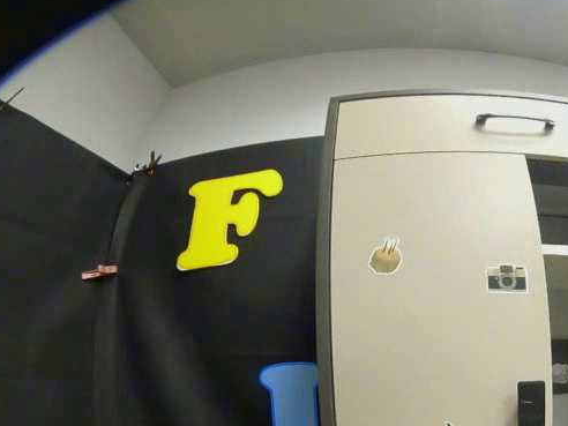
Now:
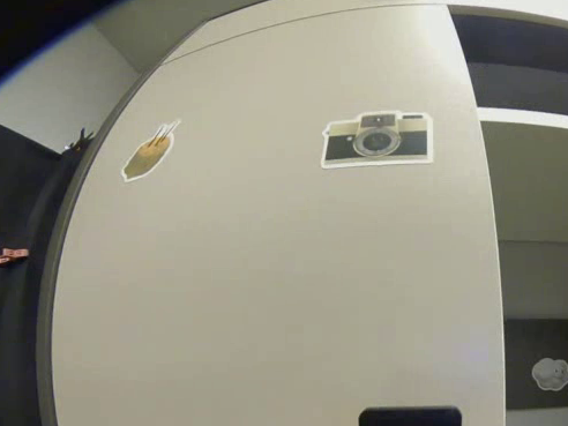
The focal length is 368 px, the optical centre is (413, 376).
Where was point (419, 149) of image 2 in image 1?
[523, 286]
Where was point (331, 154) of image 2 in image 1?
[490, 285]
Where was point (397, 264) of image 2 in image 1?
[517, 335]
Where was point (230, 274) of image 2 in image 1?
[453, 334]
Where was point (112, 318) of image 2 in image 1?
[385, 346]
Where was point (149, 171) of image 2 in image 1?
[393, 271]
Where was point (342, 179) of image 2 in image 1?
[494, 300]
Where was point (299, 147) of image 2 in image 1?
[476, 277]
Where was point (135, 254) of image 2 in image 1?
[397, 318]
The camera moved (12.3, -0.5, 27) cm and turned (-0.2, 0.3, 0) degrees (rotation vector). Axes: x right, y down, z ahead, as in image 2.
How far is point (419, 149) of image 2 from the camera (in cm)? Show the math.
Match in image 1: (523, 286)
Lens distortion: too large to triangulate
Depth ≈ 13.6 cm
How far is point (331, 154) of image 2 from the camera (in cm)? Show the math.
Match in image 1: (490, 285)
Lens distortion: too large to triangulate
Depth ≈ 13.8 cm
